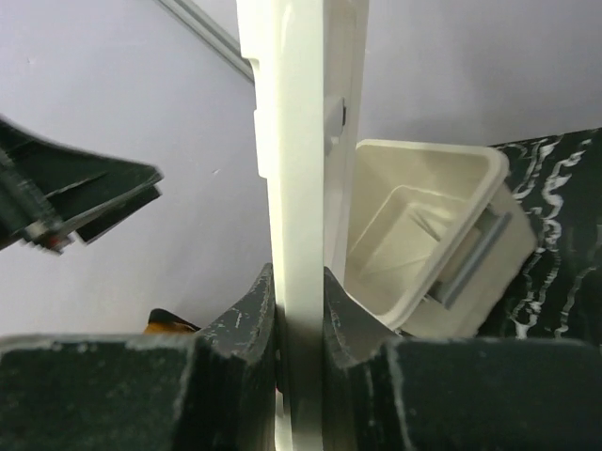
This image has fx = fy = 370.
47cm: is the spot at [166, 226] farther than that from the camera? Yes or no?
yes
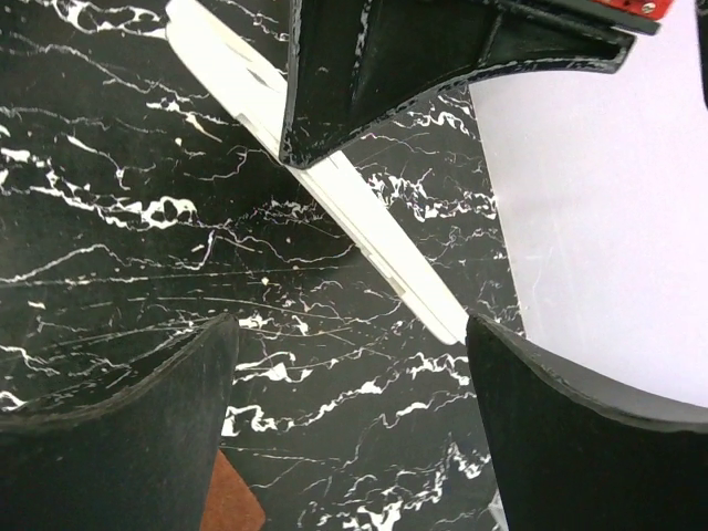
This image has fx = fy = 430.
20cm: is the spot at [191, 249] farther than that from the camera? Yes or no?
yes
